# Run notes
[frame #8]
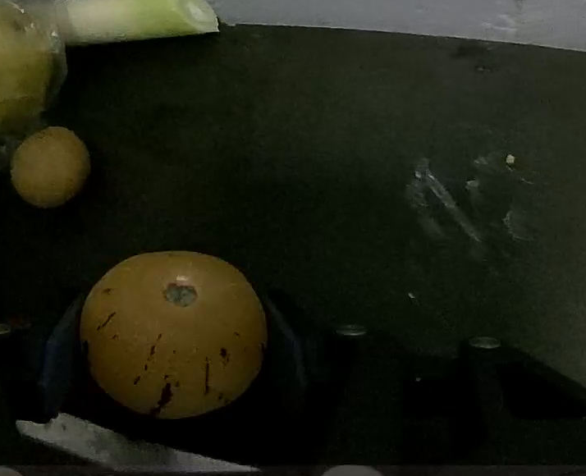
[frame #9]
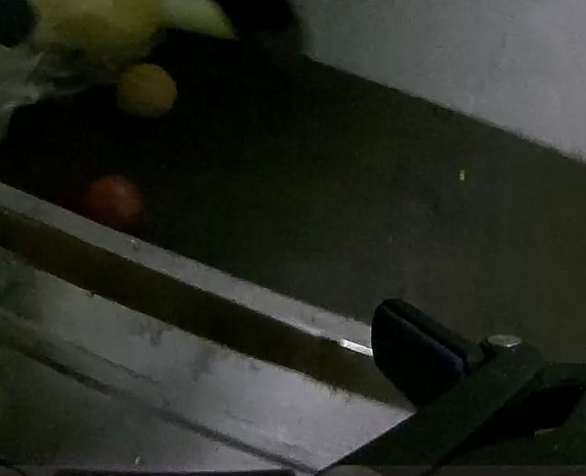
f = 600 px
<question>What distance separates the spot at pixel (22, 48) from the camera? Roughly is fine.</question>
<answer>0.23 m</answer>
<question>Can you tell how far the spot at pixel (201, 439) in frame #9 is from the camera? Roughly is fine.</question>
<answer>0.19 m</answer>
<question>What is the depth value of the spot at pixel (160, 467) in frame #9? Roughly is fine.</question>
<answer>0.18 m</answer>
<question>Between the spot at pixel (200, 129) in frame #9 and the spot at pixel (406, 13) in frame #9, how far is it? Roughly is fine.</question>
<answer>0.12 m</answer>
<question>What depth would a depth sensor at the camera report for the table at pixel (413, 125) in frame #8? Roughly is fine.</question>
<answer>0.20 m</answer>
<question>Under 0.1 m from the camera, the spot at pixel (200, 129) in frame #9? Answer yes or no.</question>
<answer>no</answer>
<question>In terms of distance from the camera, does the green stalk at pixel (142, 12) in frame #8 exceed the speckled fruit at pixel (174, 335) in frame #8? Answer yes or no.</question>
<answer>yes</answer>
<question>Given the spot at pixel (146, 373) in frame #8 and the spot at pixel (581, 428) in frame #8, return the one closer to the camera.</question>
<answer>the spot at pixel (581, 428) in frame #8</answer>
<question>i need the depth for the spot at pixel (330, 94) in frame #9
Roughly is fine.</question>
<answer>0.30 m</answer>
